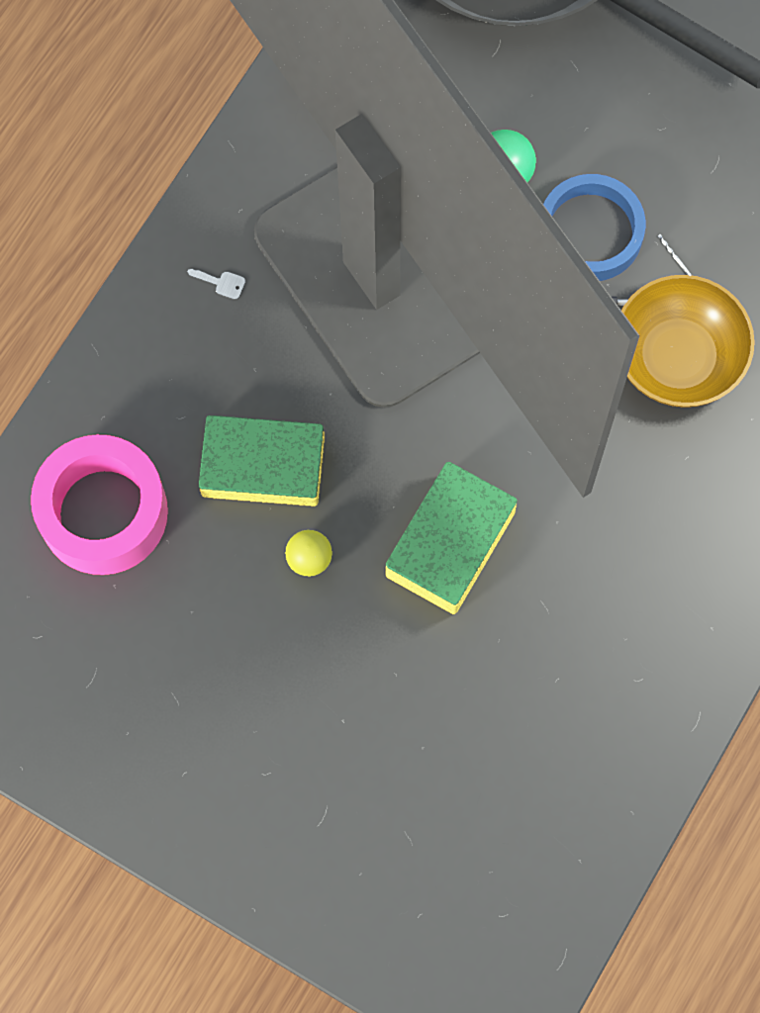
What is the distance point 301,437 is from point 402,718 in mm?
259

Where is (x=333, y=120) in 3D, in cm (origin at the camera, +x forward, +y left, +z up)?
(179.1, 3.8, 32.0)

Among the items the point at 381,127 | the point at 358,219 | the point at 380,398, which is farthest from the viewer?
the point at 380,398

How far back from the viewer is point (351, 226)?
1.828 m

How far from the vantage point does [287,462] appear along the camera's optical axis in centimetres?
187.3

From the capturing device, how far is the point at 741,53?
6.341 feet

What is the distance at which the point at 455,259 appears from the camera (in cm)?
169.2

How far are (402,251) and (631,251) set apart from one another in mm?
205

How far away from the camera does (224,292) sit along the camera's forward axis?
1946mm

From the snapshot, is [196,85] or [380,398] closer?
[380,398]

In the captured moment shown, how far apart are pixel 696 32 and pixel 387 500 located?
1.668ft

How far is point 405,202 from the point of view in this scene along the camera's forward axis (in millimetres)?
1732

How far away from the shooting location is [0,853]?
8.935 feet

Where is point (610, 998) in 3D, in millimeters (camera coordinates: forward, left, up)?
(2669, -284, -608)

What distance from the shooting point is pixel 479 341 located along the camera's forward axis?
1.774m

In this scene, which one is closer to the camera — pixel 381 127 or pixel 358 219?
pixel 381 127

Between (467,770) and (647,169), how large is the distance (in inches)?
22.76
